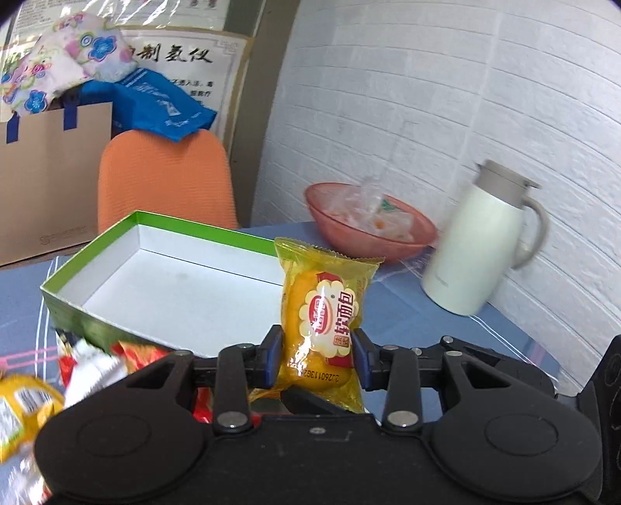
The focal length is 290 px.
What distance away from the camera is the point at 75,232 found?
21.82 inches

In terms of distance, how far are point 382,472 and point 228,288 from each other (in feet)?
1.161

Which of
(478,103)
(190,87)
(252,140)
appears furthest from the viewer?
(252,140)

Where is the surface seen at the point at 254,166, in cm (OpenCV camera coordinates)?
(-25.7, -40.2, 107.6)

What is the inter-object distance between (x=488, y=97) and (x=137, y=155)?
74.6cm

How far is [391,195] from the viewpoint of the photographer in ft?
2.115

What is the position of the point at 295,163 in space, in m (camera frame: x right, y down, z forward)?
(-0.078, -0.339, 0.901)

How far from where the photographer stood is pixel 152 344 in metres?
0.191

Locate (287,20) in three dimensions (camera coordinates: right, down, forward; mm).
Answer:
(-112, -881, 749)

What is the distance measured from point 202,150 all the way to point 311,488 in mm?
733

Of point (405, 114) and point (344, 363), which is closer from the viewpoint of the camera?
point (344, 363)

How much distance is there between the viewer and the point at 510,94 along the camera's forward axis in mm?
375

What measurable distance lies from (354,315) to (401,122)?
582 millimetres

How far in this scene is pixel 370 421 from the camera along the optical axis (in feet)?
0.201

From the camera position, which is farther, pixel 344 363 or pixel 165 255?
pixel 165 255

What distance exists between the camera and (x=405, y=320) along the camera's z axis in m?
0.403

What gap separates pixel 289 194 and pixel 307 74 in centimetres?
41.2

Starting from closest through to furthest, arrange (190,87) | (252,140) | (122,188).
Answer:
(122,188) → (190,87) → (252,140)

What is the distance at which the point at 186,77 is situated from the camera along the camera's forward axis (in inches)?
28.11

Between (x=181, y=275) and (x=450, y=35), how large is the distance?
0.689 metres

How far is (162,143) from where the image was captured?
0.560m

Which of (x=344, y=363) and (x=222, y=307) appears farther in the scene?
(x=222, y=307)

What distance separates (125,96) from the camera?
465mm
